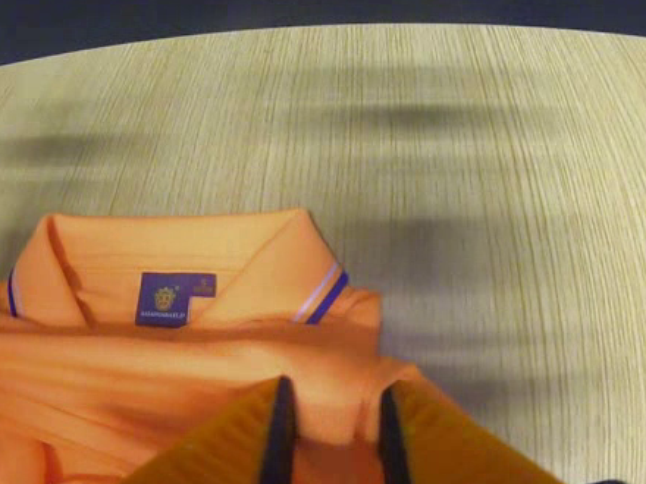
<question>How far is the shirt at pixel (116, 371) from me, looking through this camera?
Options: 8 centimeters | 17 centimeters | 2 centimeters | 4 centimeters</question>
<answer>17 centimeters</answer>
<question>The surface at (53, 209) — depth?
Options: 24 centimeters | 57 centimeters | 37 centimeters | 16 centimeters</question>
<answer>24 centimeters</answer>
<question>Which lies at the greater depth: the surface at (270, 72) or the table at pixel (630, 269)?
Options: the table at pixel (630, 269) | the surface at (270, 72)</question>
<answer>the surface at (270, 72)</answer>
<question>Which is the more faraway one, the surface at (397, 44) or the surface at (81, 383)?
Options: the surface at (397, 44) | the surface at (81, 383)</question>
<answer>the surface at (397, 44)</answer>
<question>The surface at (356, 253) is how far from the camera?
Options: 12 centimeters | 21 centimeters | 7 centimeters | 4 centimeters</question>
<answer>21 centimeters</answer>
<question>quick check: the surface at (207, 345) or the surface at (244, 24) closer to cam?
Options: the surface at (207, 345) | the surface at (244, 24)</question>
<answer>the surface at (207, 345)</answer>
